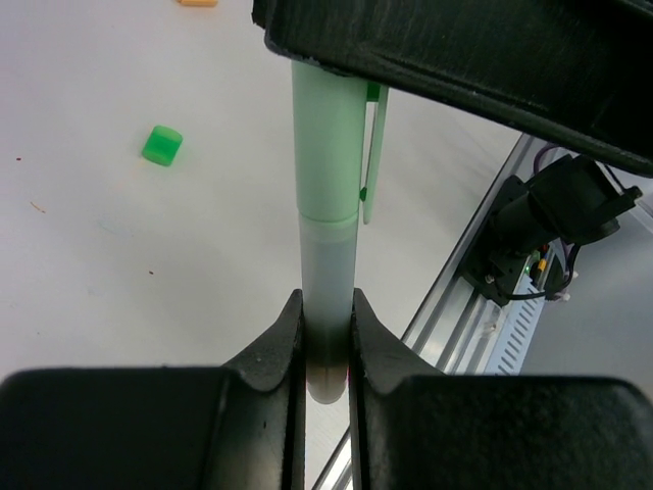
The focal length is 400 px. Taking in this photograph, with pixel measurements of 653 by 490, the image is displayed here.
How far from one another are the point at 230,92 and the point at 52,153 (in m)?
0.179

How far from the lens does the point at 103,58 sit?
379mm

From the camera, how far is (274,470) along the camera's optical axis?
0.066m

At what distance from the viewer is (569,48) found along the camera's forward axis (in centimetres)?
7.1

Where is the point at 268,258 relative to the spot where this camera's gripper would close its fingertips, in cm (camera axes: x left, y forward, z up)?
(5.6, 21.7, 0.8)

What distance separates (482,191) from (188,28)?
40.5 centimetres

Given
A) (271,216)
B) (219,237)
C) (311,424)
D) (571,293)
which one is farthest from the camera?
(571,293)

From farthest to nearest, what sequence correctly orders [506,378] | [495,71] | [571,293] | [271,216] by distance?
[571,293] → [271,216] → [495,71] → [506,378]

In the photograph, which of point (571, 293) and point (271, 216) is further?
point (571, 293)

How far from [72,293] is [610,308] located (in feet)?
2.039

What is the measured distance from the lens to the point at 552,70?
7.3 cm

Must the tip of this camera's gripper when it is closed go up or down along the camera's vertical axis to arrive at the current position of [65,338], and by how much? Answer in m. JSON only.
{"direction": "down", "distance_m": 0.046}

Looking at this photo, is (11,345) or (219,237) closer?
(11,345)

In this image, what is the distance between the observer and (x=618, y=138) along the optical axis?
0.259ft

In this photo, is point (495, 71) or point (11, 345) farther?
point (11, 345)

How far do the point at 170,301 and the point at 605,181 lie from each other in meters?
0.401

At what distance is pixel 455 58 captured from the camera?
7.0cm

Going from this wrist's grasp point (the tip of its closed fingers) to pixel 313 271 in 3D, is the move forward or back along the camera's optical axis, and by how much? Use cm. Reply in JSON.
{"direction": "back", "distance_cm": 4.5}

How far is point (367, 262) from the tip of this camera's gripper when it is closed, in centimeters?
26.2

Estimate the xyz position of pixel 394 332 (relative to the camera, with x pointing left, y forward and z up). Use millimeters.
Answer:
(-60, 389, -83)

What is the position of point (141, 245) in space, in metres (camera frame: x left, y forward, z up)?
(0.156, 0.325, 0.001)

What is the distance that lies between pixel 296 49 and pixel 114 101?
14.70 inches

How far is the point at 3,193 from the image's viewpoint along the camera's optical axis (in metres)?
0.299

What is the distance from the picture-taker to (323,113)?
7.8cm

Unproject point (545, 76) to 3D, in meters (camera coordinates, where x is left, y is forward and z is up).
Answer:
(-0.039, 0.073, 0.032)

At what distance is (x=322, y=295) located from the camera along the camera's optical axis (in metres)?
0.108

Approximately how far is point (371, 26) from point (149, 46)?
42.6 cm
